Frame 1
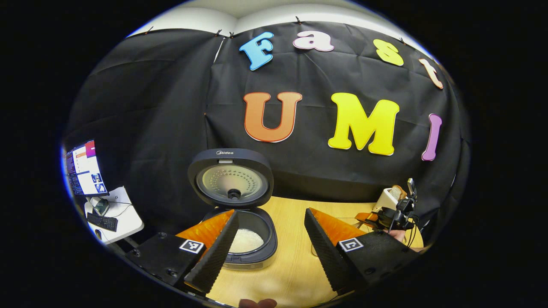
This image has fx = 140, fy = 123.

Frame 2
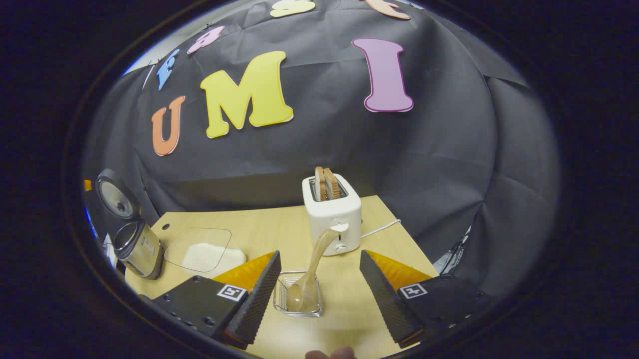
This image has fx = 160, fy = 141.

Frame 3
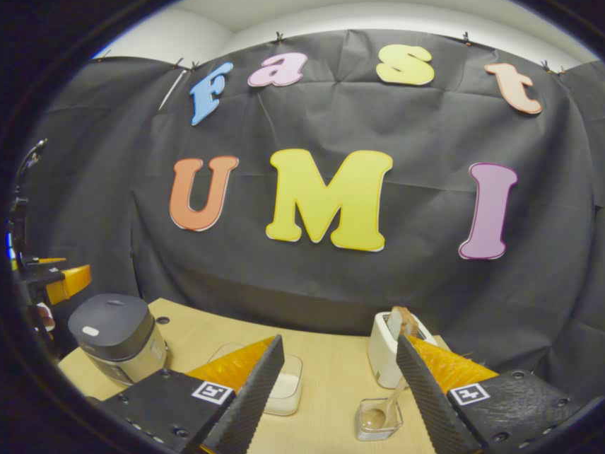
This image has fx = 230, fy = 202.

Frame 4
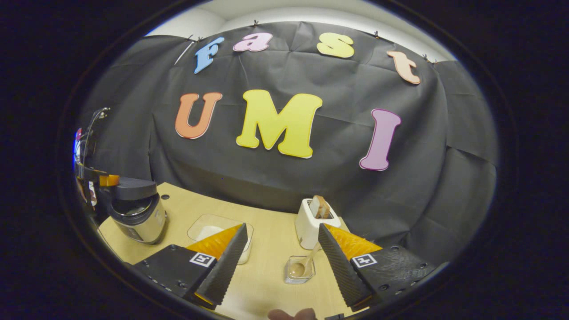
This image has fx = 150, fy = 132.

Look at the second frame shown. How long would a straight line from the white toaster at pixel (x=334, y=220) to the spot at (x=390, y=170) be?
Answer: 333 millimeters
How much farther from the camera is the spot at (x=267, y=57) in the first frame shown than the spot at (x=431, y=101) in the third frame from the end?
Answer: 242 millimeters
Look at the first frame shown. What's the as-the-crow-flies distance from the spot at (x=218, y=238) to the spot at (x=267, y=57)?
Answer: 878 millimeters
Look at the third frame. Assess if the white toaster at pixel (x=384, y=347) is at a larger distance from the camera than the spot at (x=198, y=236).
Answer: no
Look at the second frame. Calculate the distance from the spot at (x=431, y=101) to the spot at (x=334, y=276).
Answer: 627 millimeters
